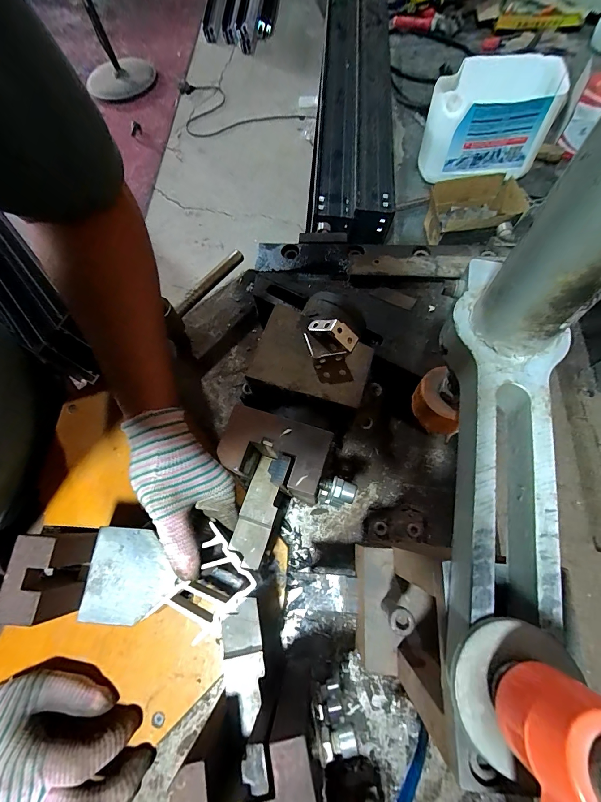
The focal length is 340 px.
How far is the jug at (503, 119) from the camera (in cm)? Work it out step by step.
Edge pixels: (430, 102), (565, 102)
Physical size ~ 23.8 cm
Size in pixels = 565 - 430 = 135 px
Distance from the camera = focal length * physical size / size in pixels = 340 * 23.8 / 135 = 59.9 cm
